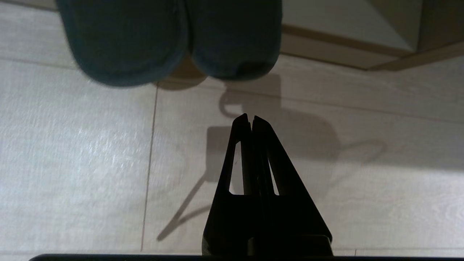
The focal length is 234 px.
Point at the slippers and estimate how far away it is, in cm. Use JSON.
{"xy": [144, 39], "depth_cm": 15.0}
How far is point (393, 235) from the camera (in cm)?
31.6
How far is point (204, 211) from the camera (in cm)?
26.2
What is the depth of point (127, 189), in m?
0.245
